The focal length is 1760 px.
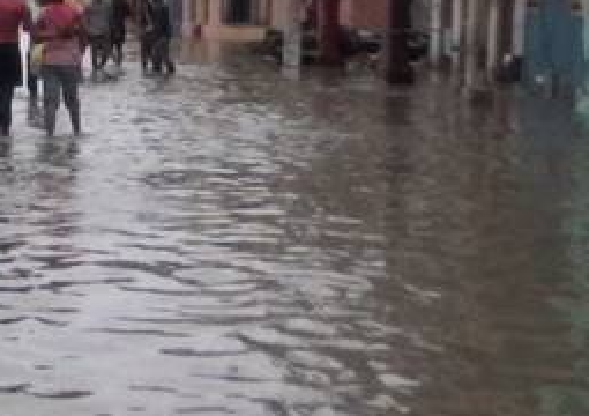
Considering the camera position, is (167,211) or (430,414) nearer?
(430,414)

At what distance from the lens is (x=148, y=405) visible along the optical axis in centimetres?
607

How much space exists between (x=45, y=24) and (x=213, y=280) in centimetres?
761

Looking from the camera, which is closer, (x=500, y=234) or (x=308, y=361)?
(x=308, y=361)

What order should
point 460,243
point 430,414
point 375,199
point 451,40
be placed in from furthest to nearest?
point 451,40 > point 375,199 > point 460,243 > point 430,414

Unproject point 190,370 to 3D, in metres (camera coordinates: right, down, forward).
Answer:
(-0.39, 0.61, 6.62)

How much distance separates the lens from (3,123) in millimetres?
15955

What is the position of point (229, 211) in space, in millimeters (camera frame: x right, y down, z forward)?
(-412, 22, 11190)

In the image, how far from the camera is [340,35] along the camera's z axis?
107ft

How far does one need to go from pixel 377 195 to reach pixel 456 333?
15.9 feet

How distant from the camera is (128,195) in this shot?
11.9 metres

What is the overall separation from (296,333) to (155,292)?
1.11m

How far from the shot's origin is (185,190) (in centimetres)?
1230

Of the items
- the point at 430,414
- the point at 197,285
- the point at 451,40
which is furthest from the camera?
the point at 451,40

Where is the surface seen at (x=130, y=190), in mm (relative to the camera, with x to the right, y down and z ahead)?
(-1139, -120, 12183)

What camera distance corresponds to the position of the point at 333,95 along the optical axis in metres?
23.9

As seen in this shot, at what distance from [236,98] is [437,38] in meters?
7.82

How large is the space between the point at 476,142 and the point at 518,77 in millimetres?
10075

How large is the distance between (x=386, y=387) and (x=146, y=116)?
13232 millimetres

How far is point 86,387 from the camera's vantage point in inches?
249

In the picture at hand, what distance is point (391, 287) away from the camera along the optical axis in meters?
8.51

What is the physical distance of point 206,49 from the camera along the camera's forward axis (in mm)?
44002

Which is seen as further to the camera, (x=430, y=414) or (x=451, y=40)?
(x=451, y=40)
